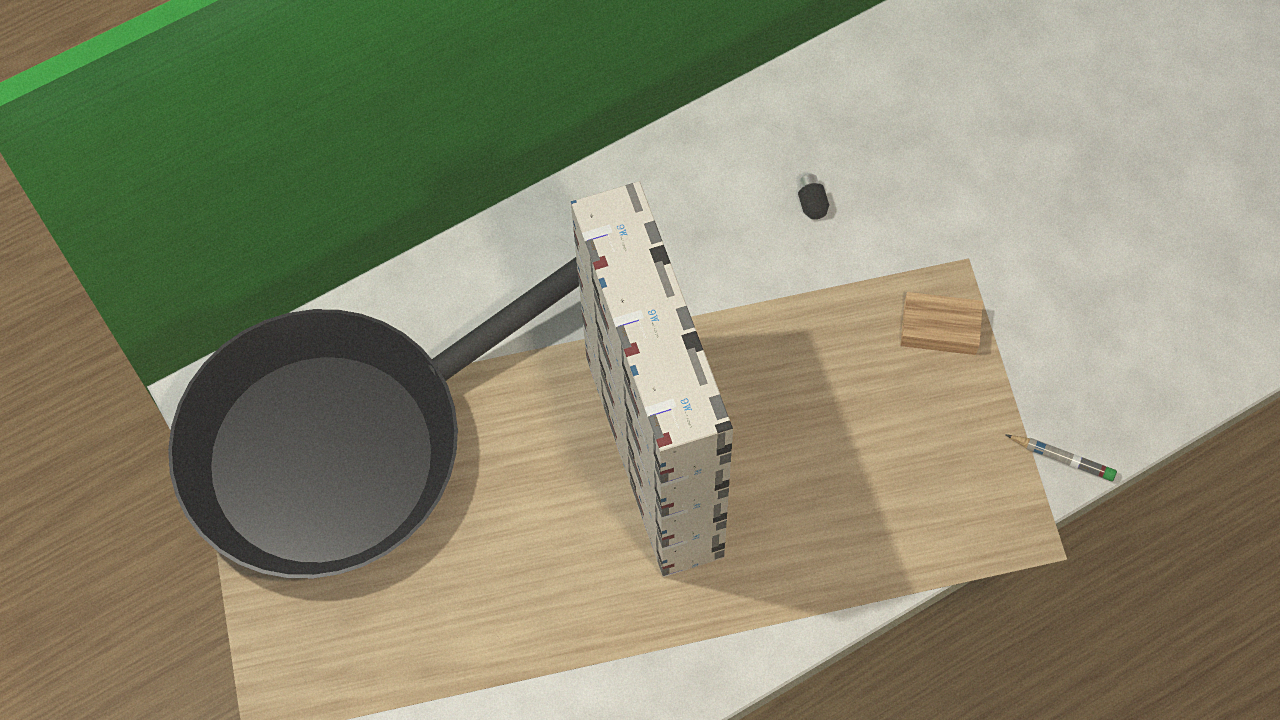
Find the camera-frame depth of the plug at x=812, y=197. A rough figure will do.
Roughly 1.8 meters.
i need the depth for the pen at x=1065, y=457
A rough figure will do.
Roughly 1.7 meters.
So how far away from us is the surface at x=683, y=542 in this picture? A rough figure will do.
Roughly 1.6 meters.
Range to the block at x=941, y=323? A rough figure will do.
Roughly 1.7 meters.
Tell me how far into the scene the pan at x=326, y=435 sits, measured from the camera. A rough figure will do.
Roughly 1.7 meters.
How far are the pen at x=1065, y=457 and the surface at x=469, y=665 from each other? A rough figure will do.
Roughly 0.5 meters.
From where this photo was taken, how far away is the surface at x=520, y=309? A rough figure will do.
Roughly 1.7 meters.
